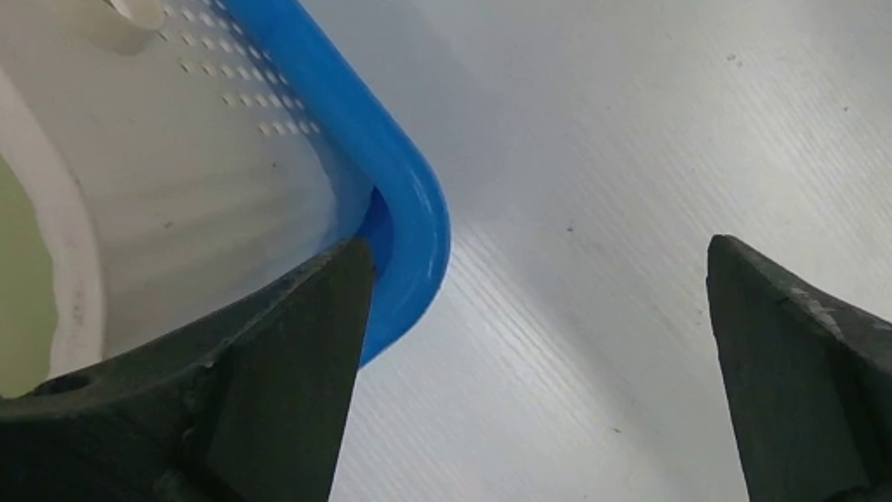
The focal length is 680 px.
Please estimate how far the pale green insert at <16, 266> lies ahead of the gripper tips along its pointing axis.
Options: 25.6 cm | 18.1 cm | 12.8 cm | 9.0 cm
9.0 cm
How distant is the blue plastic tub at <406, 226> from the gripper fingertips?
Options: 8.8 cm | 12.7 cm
8.8 cm
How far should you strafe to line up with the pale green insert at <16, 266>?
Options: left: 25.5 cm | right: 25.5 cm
left: 25.5 cm
